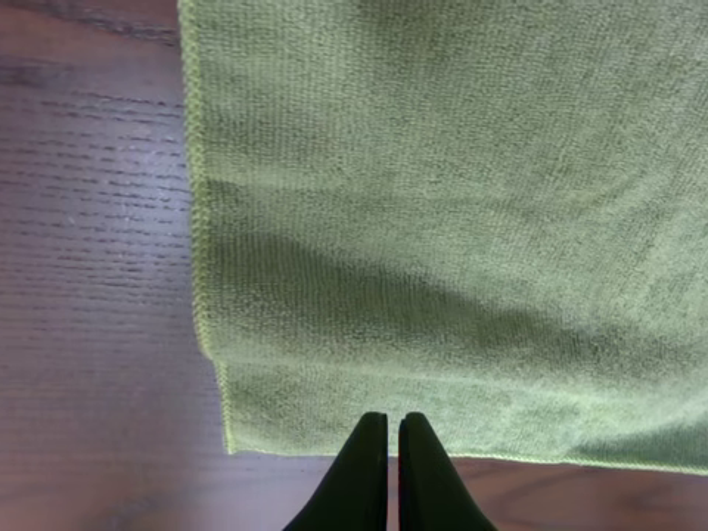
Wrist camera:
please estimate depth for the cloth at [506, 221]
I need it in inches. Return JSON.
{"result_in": 6.6}
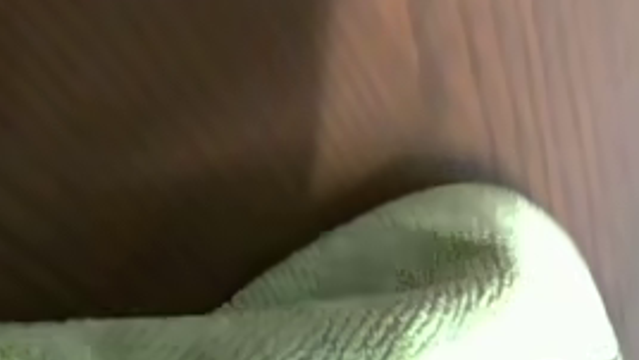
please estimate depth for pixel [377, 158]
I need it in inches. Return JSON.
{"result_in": 7.5}
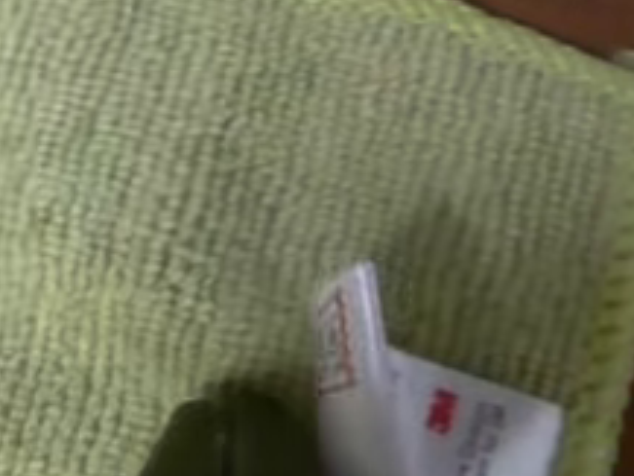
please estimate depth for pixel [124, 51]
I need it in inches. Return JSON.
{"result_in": 4.1}
